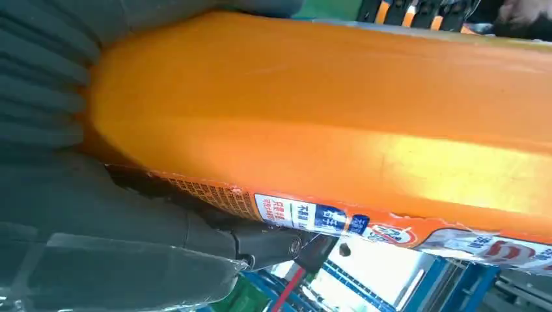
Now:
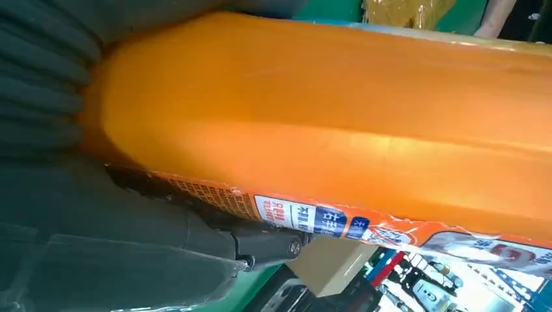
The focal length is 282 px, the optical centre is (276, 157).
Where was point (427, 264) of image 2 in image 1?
hidden
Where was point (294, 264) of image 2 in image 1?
hidden
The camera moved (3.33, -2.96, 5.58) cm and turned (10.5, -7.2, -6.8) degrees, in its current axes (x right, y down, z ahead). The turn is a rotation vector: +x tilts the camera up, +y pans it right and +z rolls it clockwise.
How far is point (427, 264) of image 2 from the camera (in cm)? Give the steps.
Match in image 1: hidden, so can't triangulate
Estimated depth ≈ 313.7 cm
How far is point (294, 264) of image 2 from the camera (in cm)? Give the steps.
Match in image 1: hidden, so can't triangulate
Estimated depth ≈ 73.2 cm
